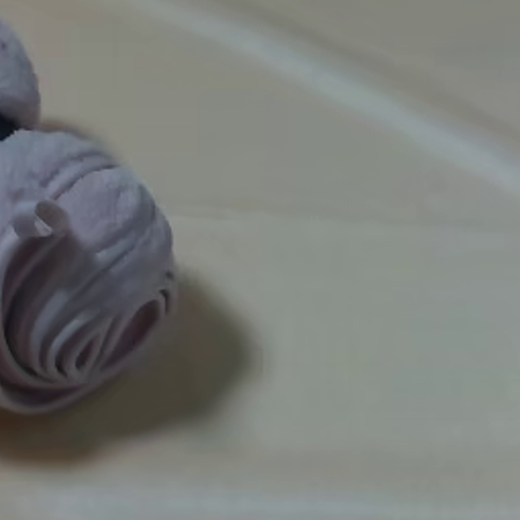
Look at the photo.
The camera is 37cm above the table.
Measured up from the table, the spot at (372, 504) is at 0cm.
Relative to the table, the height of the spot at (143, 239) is 6cm.
